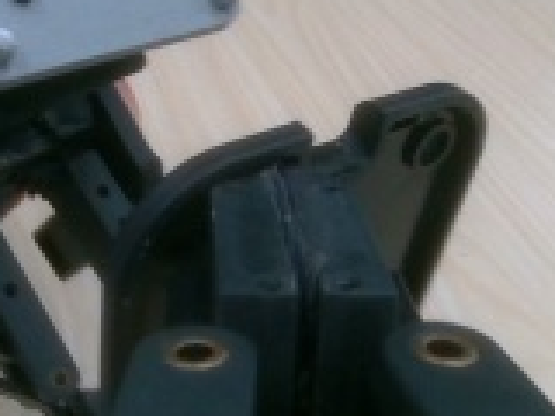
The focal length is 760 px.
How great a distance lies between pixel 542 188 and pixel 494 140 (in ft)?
0.13

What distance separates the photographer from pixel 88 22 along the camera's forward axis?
149mm

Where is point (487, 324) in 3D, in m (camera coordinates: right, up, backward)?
(0.083, -0.046, -0.315)

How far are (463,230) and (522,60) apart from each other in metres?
0.18

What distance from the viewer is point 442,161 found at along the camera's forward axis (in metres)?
0.13

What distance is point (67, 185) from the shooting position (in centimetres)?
19.4

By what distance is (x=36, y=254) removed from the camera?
0.28 meters

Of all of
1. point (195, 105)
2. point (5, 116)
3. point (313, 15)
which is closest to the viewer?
point (5, 116)

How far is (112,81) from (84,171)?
0.03 meters

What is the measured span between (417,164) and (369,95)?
30.1 centimetres

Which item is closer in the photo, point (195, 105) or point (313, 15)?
point (195, 105)

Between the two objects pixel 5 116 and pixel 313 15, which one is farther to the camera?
pixel 313 15

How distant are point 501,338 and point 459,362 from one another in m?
0.25

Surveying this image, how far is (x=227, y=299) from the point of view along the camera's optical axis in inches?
3.03

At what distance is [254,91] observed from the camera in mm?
397

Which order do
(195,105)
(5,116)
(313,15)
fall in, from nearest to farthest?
(5,116) → (195,105) → (313,15)

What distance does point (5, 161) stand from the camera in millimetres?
175

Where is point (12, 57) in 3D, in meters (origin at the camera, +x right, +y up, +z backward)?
(-0.050, 0.028, -0.136)

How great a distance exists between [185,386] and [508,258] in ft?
0.99

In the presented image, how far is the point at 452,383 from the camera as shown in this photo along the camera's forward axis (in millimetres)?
68

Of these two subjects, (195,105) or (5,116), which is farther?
(195,105)

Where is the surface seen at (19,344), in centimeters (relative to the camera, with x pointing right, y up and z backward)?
(-6.0, -3.2, -17.0)

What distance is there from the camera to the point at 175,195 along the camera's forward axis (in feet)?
0.31
